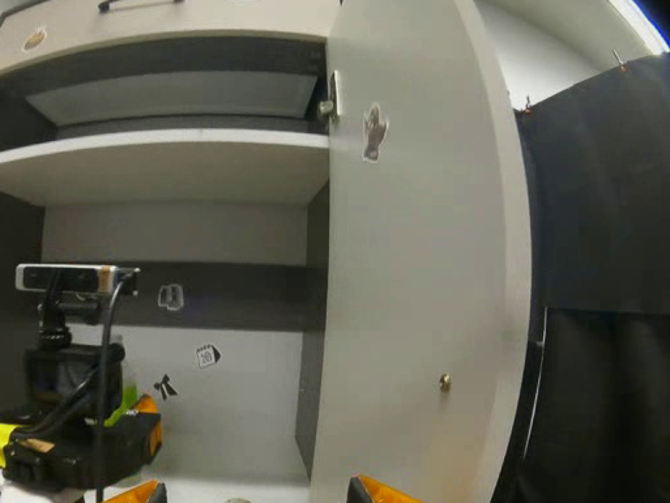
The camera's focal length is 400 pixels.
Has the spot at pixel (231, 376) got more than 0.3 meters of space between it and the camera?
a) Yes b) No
a

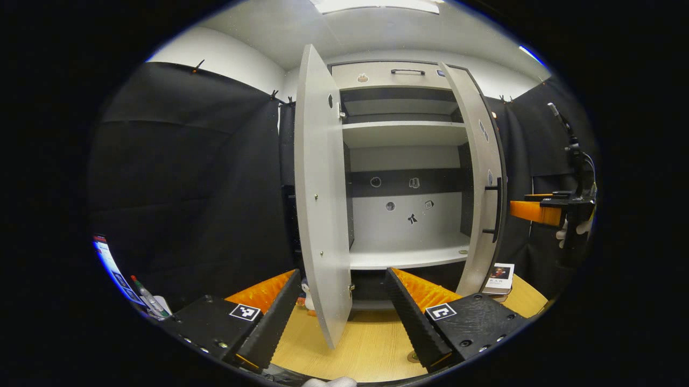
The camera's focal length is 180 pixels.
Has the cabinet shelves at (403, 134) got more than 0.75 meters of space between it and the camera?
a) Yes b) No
b

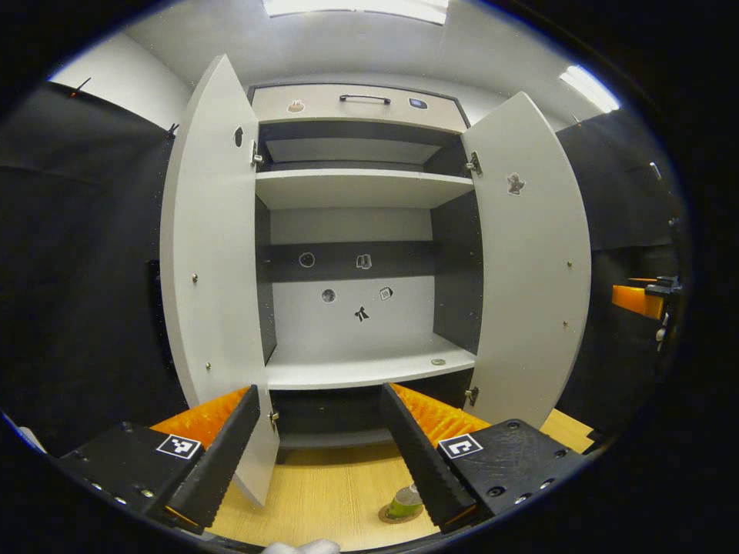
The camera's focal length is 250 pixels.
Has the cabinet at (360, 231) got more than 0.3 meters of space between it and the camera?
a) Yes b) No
a

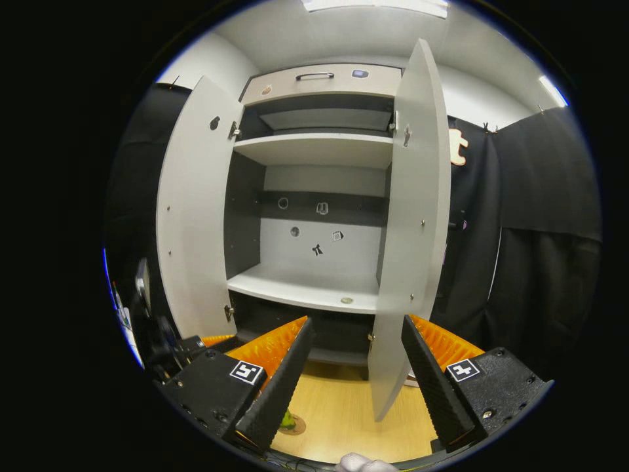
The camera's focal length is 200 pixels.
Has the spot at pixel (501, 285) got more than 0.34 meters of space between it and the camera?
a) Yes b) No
a

